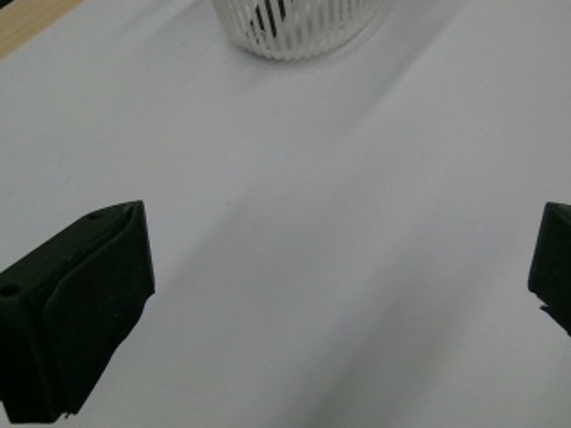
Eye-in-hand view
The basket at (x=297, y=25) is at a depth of 23 cm.
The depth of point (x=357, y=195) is 21 cm.
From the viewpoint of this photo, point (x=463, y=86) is 23 cm away.
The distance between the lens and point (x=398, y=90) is 24 cm.
